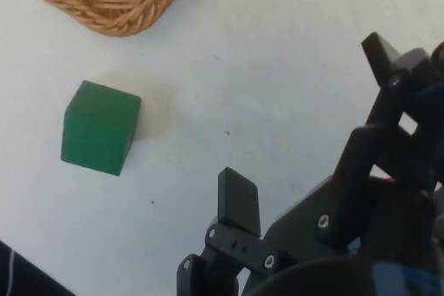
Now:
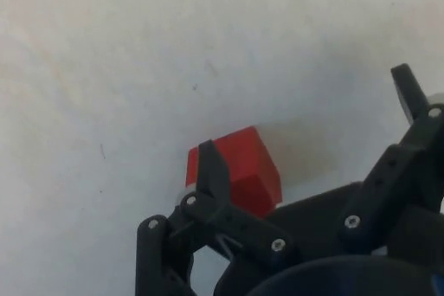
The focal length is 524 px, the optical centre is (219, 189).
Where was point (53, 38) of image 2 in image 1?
[278, 110]
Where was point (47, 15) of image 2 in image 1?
[278, 96]
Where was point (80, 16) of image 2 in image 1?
[301, 97]
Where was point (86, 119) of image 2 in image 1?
[287, 164]
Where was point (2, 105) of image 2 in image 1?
[229, 153]
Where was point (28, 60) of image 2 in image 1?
[257, 124]
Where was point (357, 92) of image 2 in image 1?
out of view
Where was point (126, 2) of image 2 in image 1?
[336, 88]
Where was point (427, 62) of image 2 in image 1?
out of view
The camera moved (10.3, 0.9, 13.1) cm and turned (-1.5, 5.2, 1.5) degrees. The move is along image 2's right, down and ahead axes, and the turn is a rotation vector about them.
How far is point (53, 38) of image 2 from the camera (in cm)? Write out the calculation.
Match in image 1: (278, 110)
Lens distortion: small
Corrected for the turn = (278, 110) rotated by (1.5, -5.2, -1.5) degrees = (228, 96)
Shift in x = 228 - 53 = 175 px
Pixels from centre = 228 - 219 = 9 px
Depth = (focal length * move right - pixels from centre * move ahead) / shift = (524 * 10.3 - 9 * 13.1) / 175 = (5397.2 - 117.9) / 175 = 5279.3 / 175 = 30.2 cm
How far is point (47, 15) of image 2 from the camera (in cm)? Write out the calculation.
Match in image 1: (278, 96)
Lens distortion: small
Corrected for the turn = (278, 96) rotated by (1.5, -5.2, -1.5) degrees = (228, 81)
Shift in x = 228 - 47 = 181 px
Pixels from centre = 228 - 219 = 9 px
Depth = (focal length * move right - pixels from centre * move ahead) / shift = (524 * 10.3 - 9 * 13.1) / 181 = (5397.2 - 117.9) / 181 = 5279.3 / 181 = 29.2 cm
